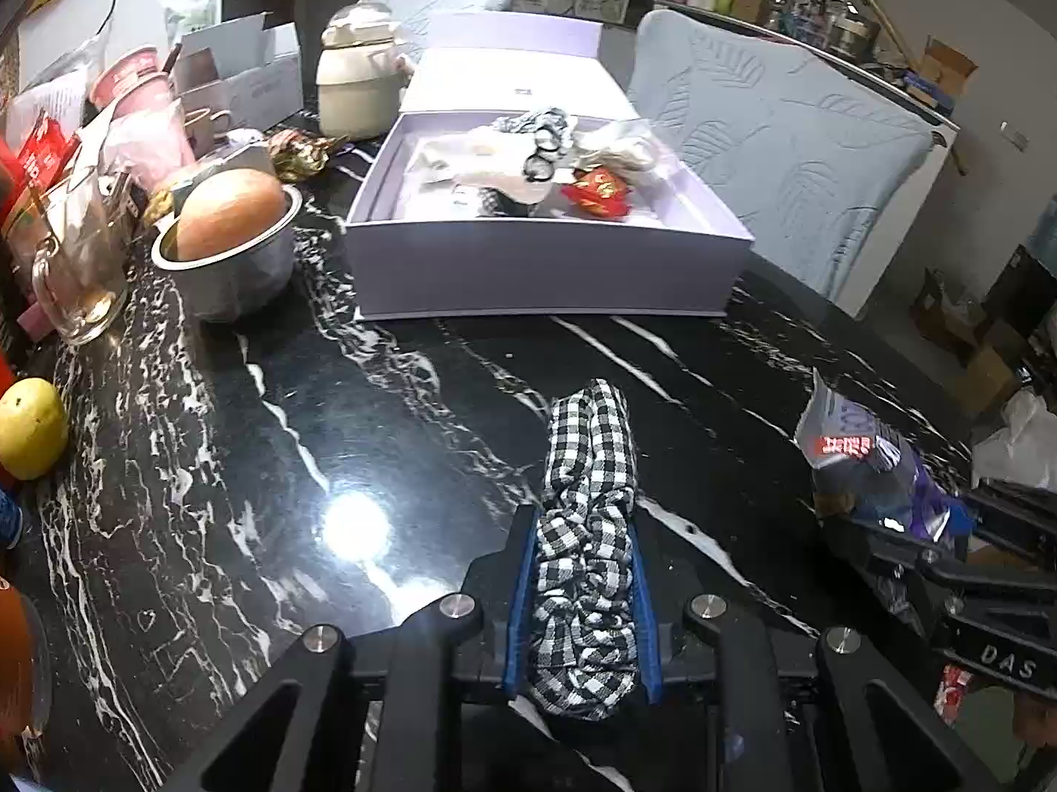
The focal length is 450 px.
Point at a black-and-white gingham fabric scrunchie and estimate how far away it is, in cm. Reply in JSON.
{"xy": [581, 630], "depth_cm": 9.3}
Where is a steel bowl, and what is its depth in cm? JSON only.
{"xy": [230, 285], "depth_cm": 18.0}
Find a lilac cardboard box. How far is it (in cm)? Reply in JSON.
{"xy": [679, 262], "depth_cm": 23.9}
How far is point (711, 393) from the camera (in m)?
0.232
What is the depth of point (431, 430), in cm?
18.8
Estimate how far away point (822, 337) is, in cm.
29.1
